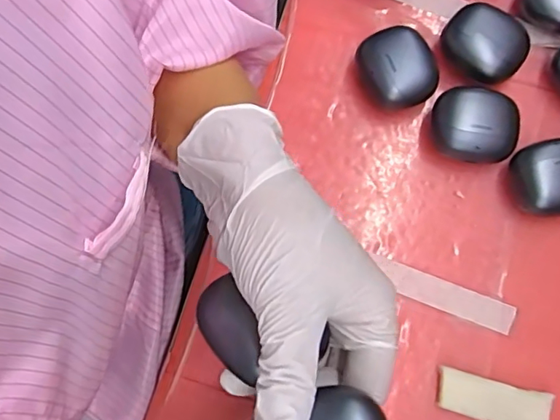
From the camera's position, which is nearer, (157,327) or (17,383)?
(17,383)

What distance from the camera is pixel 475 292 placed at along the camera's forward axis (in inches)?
13.80

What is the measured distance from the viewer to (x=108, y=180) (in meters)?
0.191

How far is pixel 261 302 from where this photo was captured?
20.1 cm

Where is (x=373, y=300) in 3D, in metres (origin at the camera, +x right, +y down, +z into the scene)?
(0.038, 0.037, 0.214)

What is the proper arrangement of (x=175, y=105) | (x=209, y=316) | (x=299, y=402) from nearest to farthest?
(x=299, y=402) < (x=209, y=316) < (x=175, y=105)

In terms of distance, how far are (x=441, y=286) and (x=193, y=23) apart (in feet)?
0.754

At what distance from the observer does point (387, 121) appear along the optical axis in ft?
1.232

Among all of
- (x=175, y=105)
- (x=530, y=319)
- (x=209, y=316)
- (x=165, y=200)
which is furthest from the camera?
(x=165, y=200)

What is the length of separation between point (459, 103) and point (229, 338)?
0.749ft

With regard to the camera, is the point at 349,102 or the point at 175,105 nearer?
the point at 175,105

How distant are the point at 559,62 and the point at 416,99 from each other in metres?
0.105

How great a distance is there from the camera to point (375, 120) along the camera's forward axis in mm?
377

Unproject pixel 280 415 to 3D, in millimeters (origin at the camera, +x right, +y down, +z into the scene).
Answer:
(0, 73, 184)

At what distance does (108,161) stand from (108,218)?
0.076 feet

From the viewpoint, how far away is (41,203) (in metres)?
0.168

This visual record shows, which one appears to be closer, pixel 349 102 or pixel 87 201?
pixel 87 201

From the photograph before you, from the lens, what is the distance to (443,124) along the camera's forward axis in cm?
35.0

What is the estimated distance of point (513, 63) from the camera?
360 millimetres

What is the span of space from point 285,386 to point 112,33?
5.32 inches

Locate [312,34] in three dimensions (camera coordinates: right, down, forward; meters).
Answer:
(0.025, -0.134, 0.395)

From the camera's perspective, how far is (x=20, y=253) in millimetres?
168

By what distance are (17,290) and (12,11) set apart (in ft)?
0.301
